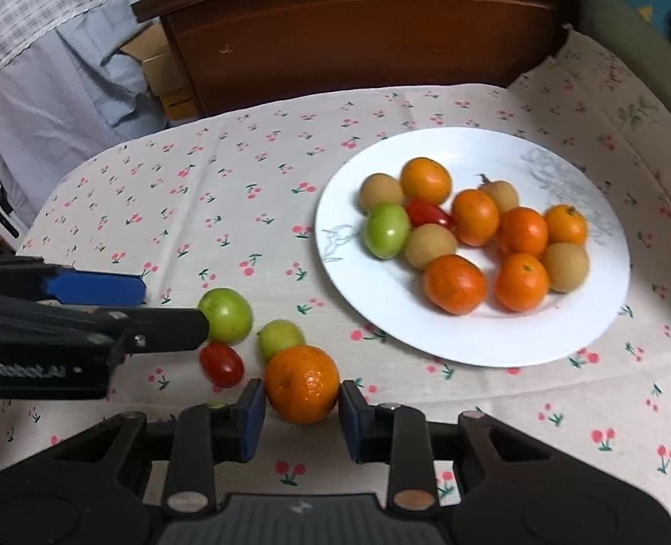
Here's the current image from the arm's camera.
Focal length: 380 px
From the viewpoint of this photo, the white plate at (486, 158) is 27.0 centimeters away.
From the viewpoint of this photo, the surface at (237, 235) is 26.3 centimeters away.
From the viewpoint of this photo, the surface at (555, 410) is 15.3 centimeters away.
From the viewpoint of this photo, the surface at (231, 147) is 34.1 centimeters away.
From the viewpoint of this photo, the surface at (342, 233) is 23.1 centimeters away.
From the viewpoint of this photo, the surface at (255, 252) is 24.9 centimeters away.
